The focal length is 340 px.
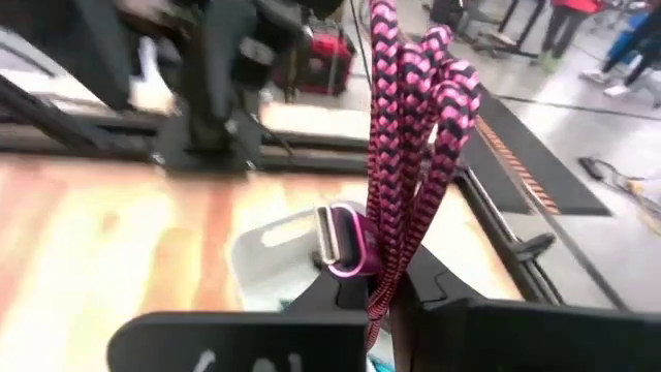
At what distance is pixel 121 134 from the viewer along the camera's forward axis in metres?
0.42

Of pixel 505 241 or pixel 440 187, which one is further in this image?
pixel 505 241

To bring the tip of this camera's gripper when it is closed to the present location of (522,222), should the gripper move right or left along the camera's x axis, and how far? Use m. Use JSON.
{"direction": "right", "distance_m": 1.002}

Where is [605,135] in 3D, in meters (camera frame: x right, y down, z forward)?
(2.389, -0.450, 2.953)

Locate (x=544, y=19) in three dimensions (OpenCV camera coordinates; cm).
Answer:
(237.0, -191.2, 379.0)

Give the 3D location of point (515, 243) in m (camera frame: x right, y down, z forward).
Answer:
(0.225, 0.072, 0.420)

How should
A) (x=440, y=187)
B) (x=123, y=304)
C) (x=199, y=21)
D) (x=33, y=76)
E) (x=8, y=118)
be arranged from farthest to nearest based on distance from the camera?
1. (x=33, y=76)
2. (x=8, y=118)
3. (x=123, y=304)
4. (x=199, y=21)
5. (x=440, y=187)

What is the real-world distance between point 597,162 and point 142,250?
3136 millimetres

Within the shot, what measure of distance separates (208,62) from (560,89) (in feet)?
14.40

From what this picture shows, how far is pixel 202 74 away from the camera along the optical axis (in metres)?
0.17

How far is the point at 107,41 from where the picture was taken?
0.13 meters

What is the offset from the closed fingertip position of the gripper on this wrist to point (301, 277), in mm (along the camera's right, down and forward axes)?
(-47, 73, 230)

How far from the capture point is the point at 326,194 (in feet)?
1.46

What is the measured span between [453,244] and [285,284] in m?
0.22

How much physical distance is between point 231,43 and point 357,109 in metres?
2.16

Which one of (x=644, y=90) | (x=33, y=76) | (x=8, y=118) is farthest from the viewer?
(x=644, y=90)

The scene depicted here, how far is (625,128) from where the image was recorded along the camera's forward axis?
3.19 m

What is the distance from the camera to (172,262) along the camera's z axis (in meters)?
0.33

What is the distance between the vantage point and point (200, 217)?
1.223 feet

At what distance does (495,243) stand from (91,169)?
0.51 m

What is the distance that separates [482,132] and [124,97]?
8.826 feet

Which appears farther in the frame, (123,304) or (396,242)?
(123,304)

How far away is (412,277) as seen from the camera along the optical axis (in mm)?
72

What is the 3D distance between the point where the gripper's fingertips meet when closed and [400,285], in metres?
0.04

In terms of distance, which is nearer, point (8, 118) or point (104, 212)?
point (104, 212)

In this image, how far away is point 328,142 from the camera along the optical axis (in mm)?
506

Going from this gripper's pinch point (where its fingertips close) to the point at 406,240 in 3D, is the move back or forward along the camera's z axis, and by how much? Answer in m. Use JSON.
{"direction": "back", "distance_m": 0.033}
